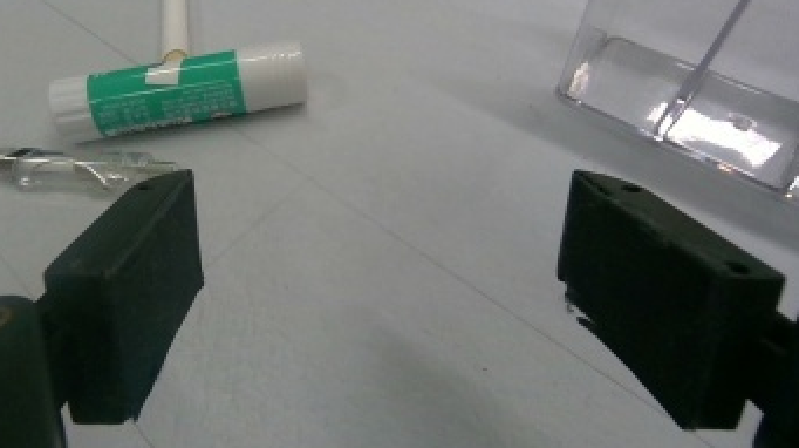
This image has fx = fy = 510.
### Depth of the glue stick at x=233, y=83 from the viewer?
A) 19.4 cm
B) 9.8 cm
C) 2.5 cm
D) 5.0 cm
A

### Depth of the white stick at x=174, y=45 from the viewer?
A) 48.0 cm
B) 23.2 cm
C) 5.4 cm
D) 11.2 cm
B

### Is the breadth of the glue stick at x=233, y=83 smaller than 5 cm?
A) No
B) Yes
B

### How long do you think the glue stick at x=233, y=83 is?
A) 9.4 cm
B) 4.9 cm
A

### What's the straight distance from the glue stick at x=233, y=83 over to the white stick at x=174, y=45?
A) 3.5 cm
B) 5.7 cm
B

